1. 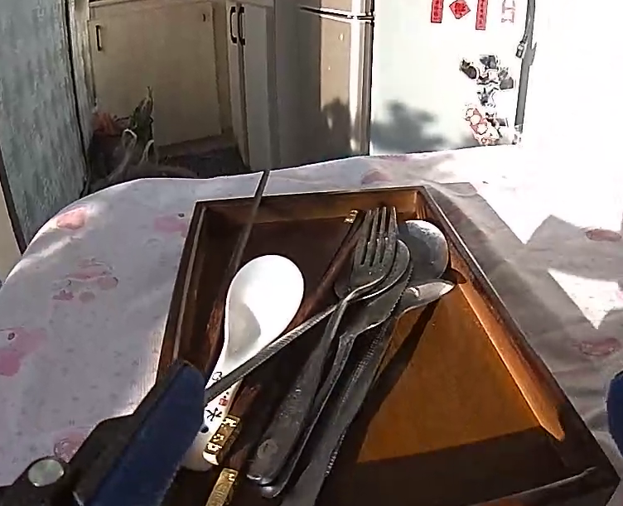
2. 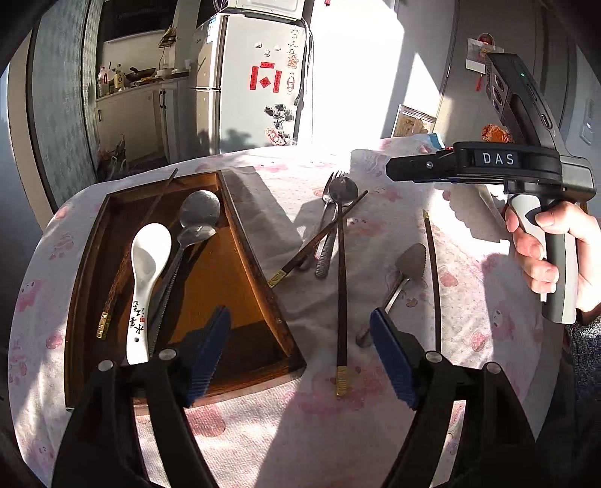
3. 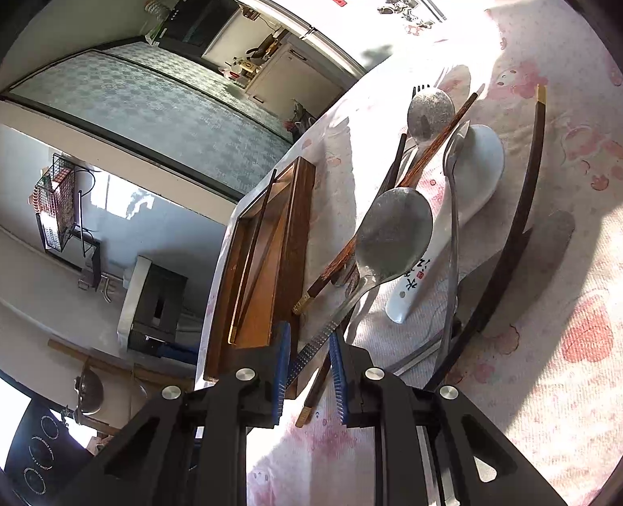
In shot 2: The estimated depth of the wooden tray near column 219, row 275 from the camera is 0.188 m.
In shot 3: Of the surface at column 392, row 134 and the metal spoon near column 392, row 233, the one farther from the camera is the surface at column 392, row 134.
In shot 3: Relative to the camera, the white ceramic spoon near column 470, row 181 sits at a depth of 0.120 m.
